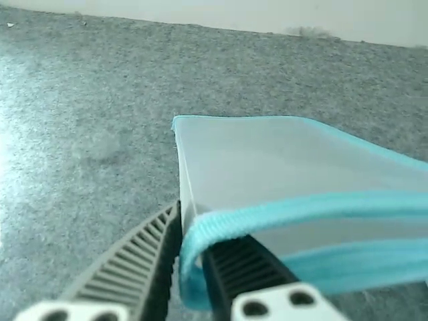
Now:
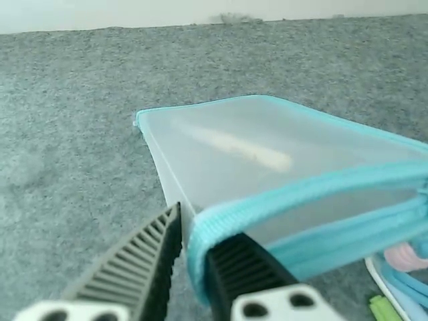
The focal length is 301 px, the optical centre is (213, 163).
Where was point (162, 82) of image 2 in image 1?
[234, 86]
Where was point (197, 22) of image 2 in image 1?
[274, 31]
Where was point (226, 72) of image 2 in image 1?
[297, 86]
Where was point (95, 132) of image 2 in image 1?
[167, 122]
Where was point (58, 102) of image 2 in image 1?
[136, 89]
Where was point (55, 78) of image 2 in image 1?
[135, 65]
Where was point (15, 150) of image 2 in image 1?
[95, 127]
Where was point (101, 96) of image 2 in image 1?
[176, 90]
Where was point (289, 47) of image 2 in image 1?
[364, 70]
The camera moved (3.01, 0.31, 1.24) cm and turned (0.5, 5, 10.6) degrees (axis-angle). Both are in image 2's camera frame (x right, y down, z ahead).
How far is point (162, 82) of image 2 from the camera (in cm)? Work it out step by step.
Match in image 1: (234, 86)
Lens distortion: small
With the camera's turn undone = (234, 86) rotated by (-0.5, -5, -10.6) degrees = (194, 89)
Shift in x = 194 - 162 = 32 px
Pixels from centre = 194 - 213 = -19 px
Depth = (focal length * move right - pixels from centre * move ahead) / shift = (301 * 3.01 - (-19) * 1.24) / 32 = (906.01 - (-23.56)) / 32 = 929.57 / 32 = 29.0 cm
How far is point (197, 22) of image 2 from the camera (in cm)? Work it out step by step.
Match in image 1: (274, 31)
Lens distortion: small
With the camera's turn undone = (274, 31) rotated by (-0.5, -5, -10.6) degrees = (222, 29)
Shift in x = 222 - 197 = 25 px
Pixels from centre = 222 - 213 = 9 px
Depth = (focal length * move right - pixels from centre * move ahead) / shift = (301 * 3.01 - 9 * 1.24) / 25 = (906.01 - 11.16) / 25 = 894.85 / 25 = 35.8 cm
